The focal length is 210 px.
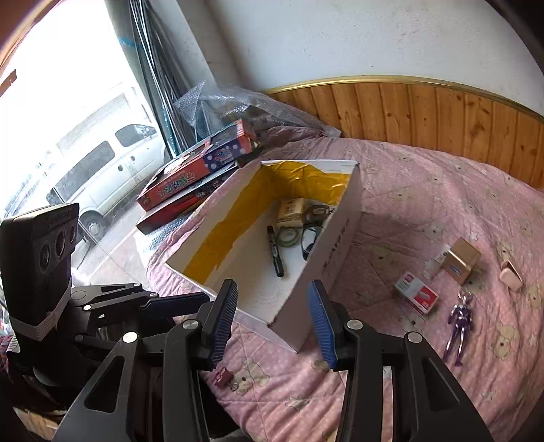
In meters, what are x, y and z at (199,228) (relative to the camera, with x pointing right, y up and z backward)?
(-0.128, 0.003, -0.356)

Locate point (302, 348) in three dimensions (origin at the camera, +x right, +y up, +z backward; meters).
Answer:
(0.043, -0.166, -0.260)

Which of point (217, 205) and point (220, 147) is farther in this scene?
point (220, 147)

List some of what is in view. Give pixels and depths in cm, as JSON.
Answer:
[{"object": "soft quilt", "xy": [442, 204], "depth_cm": 33.9}, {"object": "staple box", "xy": [416, 295], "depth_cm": 23.5}, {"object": "white box", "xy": [340, 234], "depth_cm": 28.8}]

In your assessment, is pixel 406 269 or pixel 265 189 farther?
pixel 265 189

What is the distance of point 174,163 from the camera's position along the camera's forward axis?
32.04 inches

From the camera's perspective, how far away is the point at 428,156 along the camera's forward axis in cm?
45.2

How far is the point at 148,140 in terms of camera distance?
3845 mm

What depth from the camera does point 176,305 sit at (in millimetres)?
150

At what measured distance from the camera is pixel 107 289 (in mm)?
144

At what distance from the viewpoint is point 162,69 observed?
2.325 ft

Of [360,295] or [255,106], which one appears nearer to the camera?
[360,295]

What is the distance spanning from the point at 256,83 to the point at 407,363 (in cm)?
103.6

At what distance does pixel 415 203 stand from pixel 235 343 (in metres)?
0.44

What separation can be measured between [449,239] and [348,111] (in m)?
0.55

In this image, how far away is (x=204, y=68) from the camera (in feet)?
2.32

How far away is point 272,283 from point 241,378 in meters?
0.17

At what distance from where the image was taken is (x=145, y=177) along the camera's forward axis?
13.221 ft
